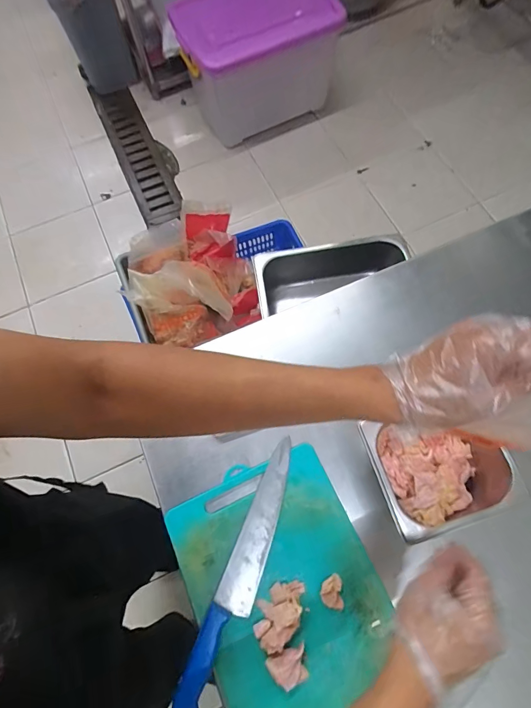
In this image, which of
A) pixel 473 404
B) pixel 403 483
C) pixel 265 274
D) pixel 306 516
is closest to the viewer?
pixel 473 404

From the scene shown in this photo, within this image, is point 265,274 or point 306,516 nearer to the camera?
point 306,516

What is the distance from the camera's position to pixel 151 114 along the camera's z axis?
82.79 inches

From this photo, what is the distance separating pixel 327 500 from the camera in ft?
1.843

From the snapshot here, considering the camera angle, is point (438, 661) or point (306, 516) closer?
point (438, 661)

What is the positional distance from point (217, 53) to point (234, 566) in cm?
184.9

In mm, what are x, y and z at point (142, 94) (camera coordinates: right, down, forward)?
(-667, -1413, 2069)

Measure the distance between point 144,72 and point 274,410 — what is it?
2397 mm

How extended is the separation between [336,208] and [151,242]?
3.737 feet

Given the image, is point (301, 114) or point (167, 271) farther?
point (301, 114)

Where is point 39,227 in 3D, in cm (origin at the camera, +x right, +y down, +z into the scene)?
(-110.3, -61.7, 185.6)

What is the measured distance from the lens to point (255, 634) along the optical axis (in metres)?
0.501

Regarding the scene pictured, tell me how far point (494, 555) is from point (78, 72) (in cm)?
262.6

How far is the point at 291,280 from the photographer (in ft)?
2.822

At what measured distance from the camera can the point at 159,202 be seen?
1.832 meters

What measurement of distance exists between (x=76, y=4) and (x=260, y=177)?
1137 millimetres

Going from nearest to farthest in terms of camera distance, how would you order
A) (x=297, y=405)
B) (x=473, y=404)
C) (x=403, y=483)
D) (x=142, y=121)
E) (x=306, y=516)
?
(x=473, y=404) → (x=297, y=405) → (x=403, y=483) → (x=306, y=516) → (x=142, y=121)

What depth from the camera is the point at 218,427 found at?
1.111 feet

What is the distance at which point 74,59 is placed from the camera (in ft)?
6.311

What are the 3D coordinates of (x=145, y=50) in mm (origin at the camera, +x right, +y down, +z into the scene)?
(-606, -1535, 1923)

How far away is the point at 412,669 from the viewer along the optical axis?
325 millimetres

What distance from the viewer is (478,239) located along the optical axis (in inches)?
26.78

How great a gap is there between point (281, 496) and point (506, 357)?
397mm
